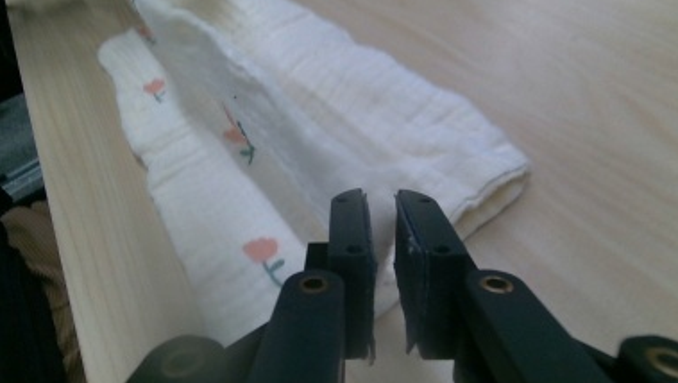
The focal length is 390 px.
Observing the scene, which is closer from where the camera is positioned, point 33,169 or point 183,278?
point 183,278

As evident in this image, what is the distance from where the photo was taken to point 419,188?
151mm

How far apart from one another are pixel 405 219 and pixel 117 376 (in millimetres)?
132

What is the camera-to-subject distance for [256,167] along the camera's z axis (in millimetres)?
194

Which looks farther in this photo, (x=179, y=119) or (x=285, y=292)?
(x=179, y=119)

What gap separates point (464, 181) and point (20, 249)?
1.091ft

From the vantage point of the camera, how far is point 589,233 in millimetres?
146

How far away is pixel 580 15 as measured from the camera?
0.710ft

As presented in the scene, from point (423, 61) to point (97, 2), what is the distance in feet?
0.970

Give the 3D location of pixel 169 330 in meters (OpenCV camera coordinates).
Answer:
(-0.067, 0.055, 0.154)

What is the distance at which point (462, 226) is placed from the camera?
148mm

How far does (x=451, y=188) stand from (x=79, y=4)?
14.56 inches

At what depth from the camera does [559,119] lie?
0.586 ft

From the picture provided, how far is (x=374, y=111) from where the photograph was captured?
0.183m

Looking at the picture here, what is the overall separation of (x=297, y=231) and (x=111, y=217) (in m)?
0.098

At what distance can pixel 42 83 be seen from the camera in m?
0.280

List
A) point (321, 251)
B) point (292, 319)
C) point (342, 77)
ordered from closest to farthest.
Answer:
1. point (292, 319)
2. point (321, 251)
3. point (342, 77)

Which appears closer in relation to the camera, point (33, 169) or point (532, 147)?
point (532, 147)

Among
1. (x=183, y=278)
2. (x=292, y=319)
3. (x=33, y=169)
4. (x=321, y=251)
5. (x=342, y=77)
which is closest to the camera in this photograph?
(x=292, y=319)

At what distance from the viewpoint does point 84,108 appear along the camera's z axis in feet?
0.827

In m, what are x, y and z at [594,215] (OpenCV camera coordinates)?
(0.100, 0.009, 0.149)

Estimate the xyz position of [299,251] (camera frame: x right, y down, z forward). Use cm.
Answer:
(-1.6, 2.5, 16.2)

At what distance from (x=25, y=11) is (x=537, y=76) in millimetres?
425
